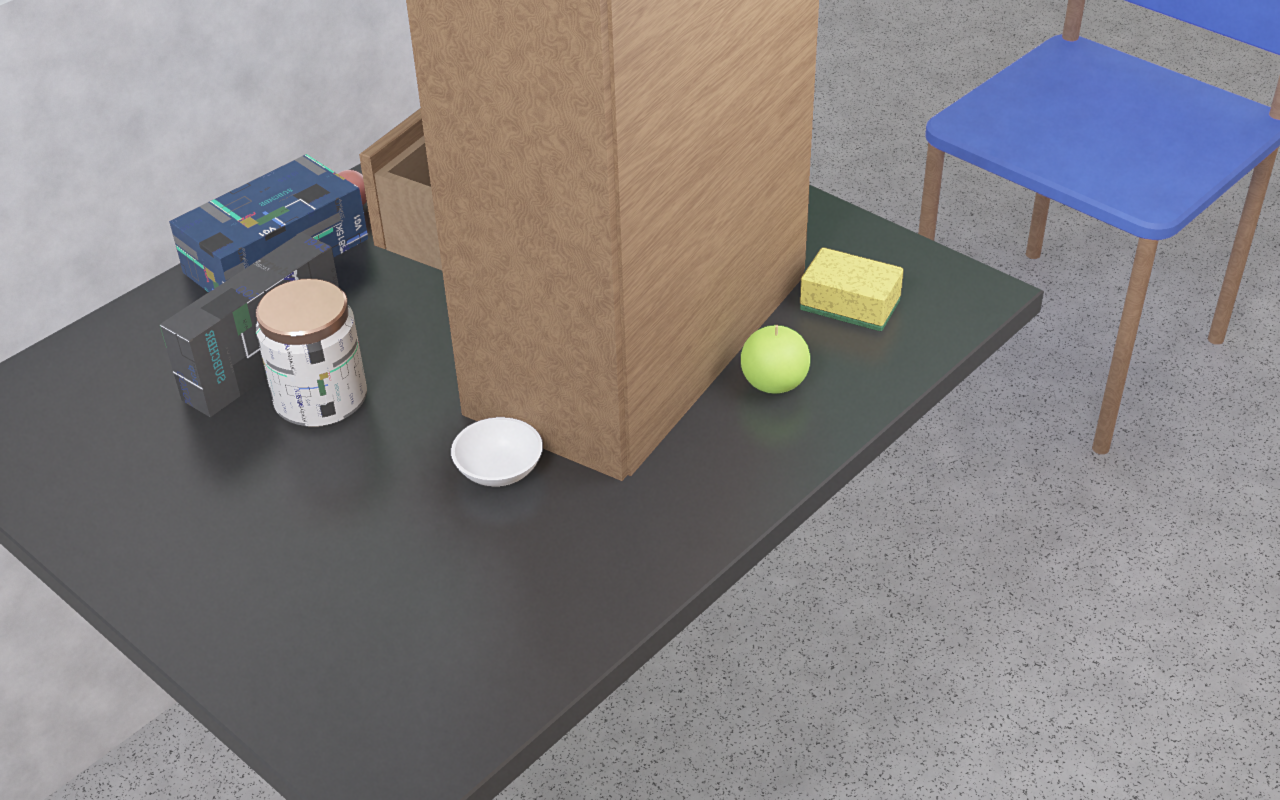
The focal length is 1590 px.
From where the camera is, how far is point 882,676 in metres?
2.28

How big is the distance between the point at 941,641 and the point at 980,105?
2.845 feet

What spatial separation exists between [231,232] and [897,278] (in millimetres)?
653

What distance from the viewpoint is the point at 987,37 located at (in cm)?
364.2

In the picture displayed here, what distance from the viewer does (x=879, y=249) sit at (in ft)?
5.33

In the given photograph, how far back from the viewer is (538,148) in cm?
119.4

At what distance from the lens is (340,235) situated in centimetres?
163.1

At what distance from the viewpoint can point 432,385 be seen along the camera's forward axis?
1484mm

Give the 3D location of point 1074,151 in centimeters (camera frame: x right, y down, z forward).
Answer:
(67.1, -38.4, 245.0)

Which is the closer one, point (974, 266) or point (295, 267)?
point (295, 267)

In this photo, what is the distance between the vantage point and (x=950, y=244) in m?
3.05

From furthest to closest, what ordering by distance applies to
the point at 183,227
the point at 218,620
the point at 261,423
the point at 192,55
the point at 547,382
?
1. the point at 192,55
2. the point at 183,227
3. the point at 261,423
4. the point at 547,382
5. the point at 218,620

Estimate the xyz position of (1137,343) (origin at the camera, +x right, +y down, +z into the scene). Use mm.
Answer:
(883, -100, 2815)

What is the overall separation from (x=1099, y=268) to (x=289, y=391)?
1.97m

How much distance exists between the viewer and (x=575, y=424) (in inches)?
53.95

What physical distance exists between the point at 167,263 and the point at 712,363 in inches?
31.07
